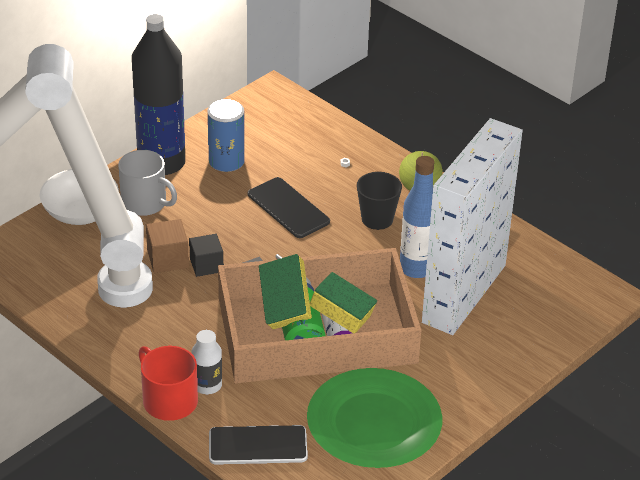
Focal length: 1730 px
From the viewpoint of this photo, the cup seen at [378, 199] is 9.8 feet away.
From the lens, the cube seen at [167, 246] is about 9.6 feet away.
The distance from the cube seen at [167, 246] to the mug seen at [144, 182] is 0.5 feet.
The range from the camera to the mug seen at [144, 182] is 9.9 feet.
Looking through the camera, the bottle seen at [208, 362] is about 8.8 feet away.
